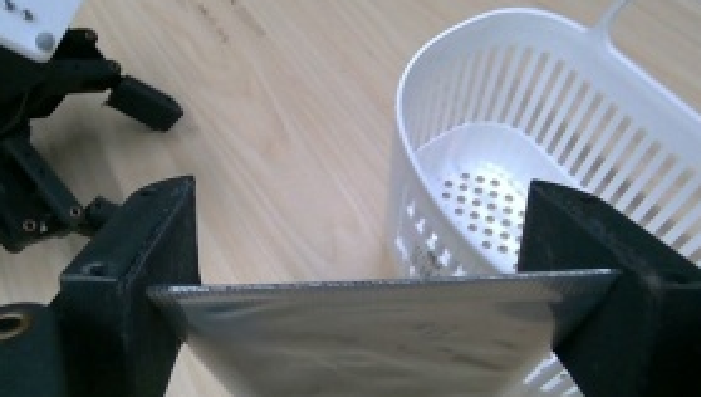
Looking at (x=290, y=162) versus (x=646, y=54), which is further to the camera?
(x=646, y=54)

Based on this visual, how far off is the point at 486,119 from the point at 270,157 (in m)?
0.125

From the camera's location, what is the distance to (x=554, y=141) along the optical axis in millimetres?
286

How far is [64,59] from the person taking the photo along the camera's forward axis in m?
0.273

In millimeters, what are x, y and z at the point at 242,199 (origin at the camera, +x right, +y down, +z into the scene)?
(-62, 1, 308)

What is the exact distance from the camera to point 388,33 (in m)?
0.392

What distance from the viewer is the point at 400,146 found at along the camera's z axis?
0.208 meters

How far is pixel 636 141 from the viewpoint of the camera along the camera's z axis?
0.244 m

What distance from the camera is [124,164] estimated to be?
316mm

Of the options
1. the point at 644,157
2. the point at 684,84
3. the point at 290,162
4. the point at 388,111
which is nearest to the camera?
the point at 644,157

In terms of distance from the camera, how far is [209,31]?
0.386m

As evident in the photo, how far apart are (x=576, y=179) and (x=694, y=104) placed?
0.483ft

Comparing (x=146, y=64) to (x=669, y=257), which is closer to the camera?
(x=669, y=257)

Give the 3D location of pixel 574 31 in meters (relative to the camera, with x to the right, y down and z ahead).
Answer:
(0.098, -0.074, 0.246)

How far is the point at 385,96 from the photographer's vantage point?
35.7 centimetres

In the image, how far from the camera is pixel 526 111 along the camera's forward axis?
29.1 centimetres

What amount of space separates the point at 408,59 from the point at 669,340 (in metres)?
0.330

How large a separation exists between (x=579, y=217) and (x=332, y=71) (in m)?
0.300

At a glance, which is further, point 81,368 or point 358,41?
point 358,41

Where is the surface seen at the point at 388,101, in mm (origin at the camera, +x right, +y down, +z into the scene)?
(24, -63, 355)

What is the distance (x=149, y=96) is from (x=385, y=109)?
0.478 ft

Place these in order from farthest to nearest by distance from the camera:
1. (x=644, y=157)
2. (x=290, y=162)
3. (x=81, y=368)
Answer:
(x=290, y=162) → (x=644, y=157) → (x=81, y=368)

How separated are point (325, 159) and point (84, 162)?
0.145 metres
